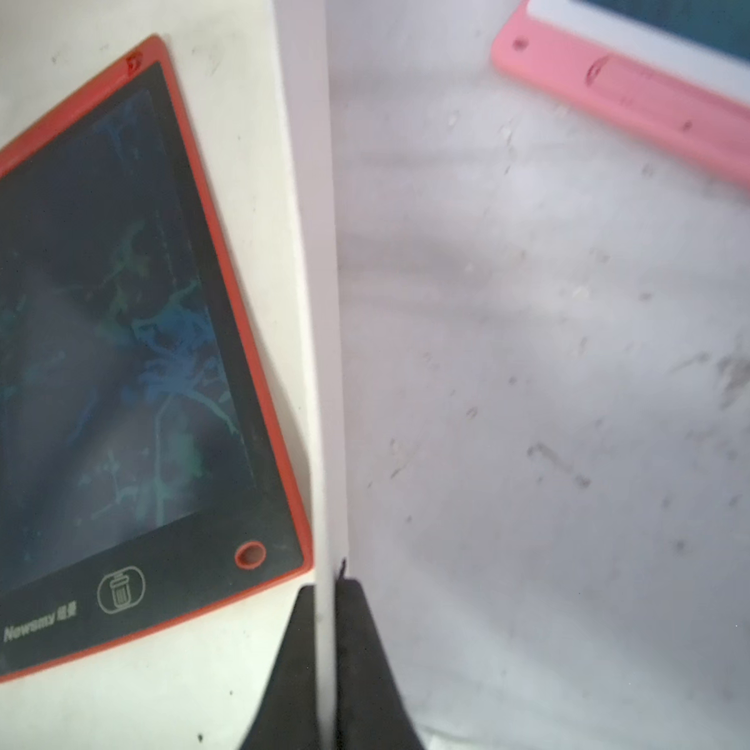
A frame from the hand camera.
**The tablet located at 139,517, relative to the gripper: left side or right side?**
Left

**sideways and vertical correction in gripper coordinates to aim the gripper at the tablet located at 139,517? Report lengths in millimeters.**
Left by 68 mm, then down by 25 mm

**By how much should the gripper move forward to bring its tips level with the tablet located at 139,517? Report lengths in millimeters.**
~50 mm

